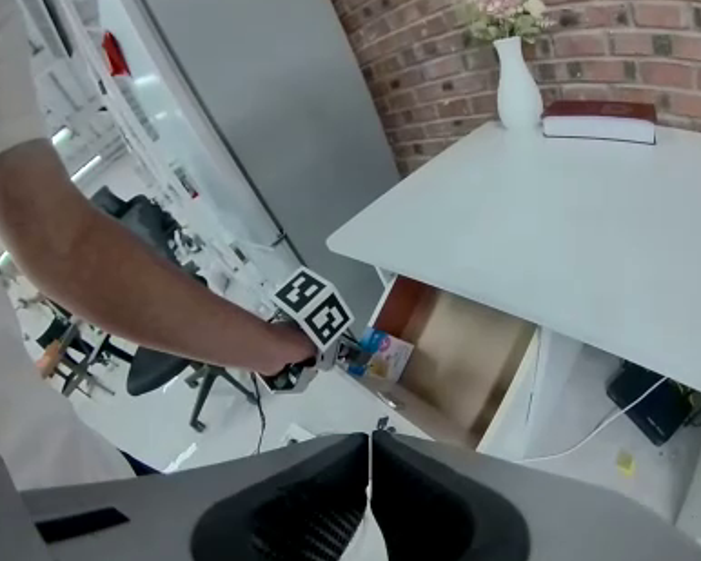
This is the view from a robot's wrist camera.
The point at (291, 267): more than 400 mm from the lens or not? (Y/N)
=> Y.
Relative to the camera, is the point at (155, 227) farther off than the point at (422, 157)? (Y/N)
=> Y.
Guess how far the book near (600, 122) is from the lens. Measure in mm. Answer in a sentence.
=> The book near (600, 122) has a depth from the camera of 358 mm.
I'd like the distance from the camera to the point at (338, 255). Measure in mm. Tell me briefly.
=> The depth of the point at (338, 255) is 952 mm.
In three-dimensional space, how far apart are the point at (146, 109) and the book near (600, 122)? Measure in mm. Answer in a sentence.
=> The point at (146, 109) and the book near (600, 122) sit about 1303 mm from each other.
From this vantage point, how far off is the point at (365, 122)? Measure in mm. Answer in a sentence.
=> The camera sees the point at (365, 122) at a depth of 875 mm.
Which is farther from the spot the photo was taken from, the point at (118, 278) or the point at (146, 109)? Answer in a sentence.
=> In this photo, of the point at (118, 278) and the point at (146, 109), the more distant one is the point at (146, 109).
